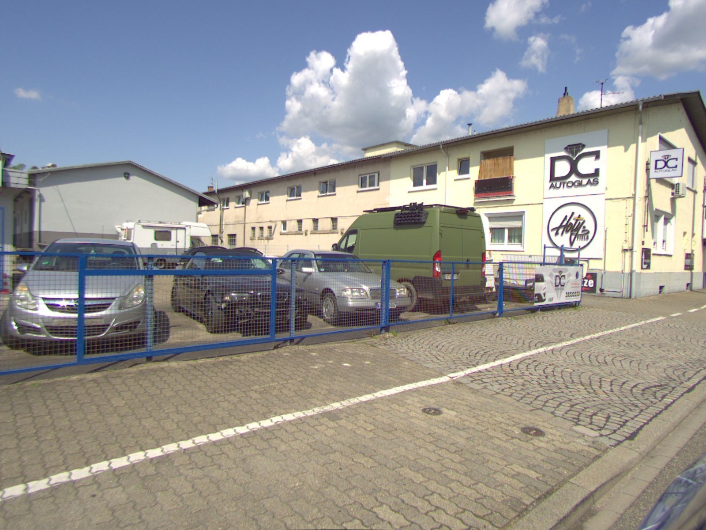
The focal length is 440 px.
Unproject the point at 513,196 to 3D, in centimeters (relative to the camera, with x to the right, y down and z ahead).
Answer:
(751, -308, 2073)

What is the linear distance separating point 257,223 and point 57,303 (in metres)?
33.8

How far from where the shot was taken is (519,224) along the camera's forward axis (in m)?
20.9

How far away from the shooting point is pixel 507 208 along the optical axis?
21085mm

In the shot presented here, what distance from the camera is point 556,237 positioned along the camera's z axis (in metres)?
19.4

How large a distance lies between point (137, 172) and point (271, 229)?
35.9ft

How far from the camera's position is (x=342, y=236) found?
13.0 m

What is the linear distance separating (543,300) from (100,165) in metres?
29.7

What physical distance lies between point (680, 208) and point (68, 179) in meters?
34.9

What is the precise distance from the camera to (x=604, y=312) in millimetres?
11947

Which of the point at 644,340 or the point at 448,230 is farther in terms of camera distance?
the point at 448,230

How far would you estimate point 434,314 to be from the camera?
1021 cm

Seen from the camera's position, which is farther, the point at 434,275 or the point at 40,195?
the point at 40,195

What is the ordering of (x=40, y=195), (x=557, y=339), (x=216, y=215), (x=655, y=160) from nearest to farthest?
(x=557, y=339) → (x=655, y=160) → (x=40, y=195) → (x=216, y=215)

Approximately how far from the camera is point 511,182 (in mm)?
20708

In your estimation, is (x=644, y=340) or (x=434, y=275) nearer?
(x=644, y=340)

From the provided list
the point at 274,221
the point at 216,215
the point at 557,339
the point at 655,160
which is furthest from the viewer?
the point at 216,215

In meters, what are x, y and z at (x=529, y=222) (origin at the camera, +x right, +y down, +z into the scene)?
(8.05, -1.87, 20.31)

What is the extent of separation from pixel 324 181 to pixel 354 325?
24.6m

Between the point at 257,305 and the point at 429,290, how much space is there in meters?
4.60

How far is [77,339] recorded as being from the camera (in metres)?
5.28

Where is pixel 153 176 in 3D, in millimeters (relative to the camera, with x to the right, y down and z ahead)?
(-14910, -6336, 32185)

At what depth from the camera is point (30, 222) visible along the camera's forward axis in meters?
31.0
